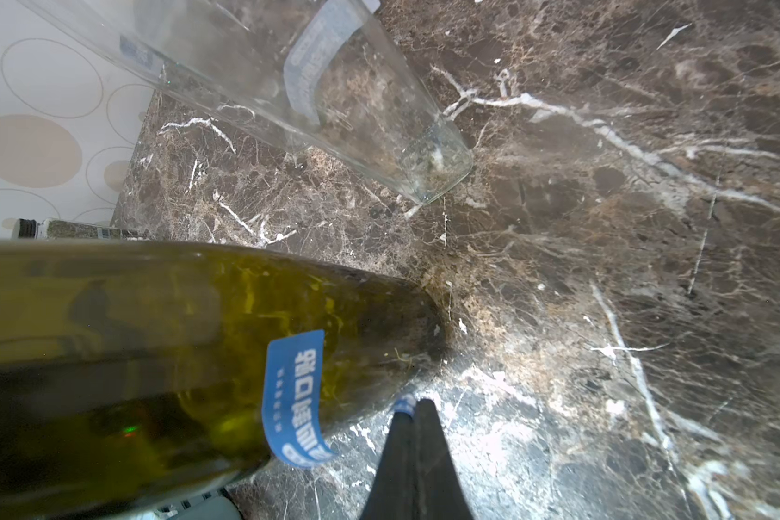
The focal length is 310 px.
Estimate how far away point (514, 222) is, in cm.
20.6
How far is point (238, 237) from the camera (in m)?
0.352
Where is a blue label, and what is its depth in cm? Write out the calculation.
Location: (294, 368)
Edges: (262, 403), (319, 398)
Span in the image = √((319 − 262)² + (403 − 398)²) = 57 px
Actual span ≈ 1.9 cm
Depth = focal length × actual span ÷ span in the image = 310 × 1.9 ÷ 57 = 10.3 cm
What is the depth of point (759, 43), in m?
0.159
